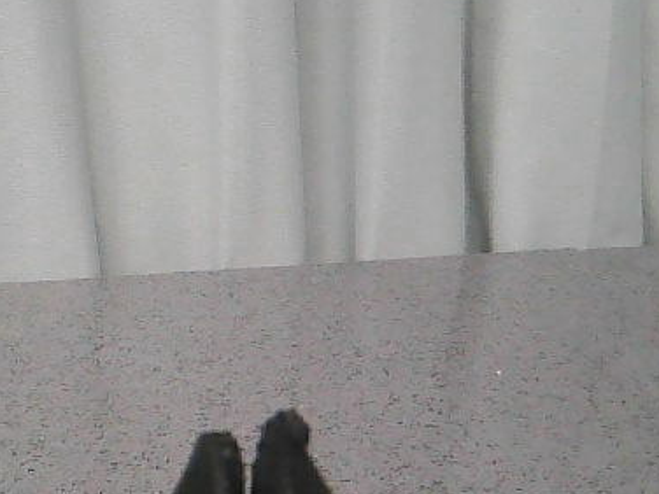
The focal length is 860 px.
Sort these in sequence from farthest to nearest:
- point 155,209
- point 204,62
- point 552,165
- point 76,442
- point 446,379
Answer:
point 552,165
point 155,209
point 204,62
point 446,379
point 76,442

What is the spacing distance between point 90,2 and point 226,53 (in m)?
0.102

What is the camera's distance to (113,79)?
60.1 cm

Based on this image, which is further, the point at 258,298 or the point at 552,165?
the point at 552,165

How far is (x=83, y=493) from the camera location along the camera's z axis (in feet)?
1.248

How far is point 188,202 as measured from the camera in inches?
24.69

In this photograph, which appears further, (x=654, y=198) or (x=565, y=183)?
(x=654, y=198)

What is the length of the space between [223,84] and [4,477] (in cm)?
30.6

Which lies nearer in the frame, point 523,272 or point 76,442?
point 76,442

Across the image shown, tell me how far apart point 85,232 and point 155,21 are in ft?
0.515

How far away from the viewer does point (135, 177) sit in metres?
0.625

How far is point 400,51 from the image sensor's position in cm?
62.6

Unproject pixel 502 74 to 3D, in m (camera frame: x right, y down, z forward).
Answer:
(0.129, -0.130, 0.669)

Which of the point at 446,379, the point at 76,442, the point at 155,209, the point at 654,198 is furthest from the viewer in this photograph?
the point at 654,198

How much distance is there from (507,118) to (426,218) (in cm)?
9.7

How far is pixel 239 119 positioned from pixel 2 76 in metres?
0.161

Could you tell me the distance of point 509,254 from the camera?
0.701 metres

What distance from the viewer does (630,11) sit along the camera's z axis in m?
0.667

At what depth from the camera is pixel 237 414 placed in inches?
17.76

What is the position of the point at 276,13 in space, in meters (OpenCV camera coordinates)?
(-0.037, -0.159, 0.589)

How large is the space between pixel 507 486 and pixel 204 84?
33.6cm

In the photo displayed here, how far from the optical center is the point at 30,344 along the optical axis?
51.7 cm

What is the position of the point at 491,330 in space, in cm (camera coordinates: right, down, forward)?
(10.2, 5.3, 56.4)
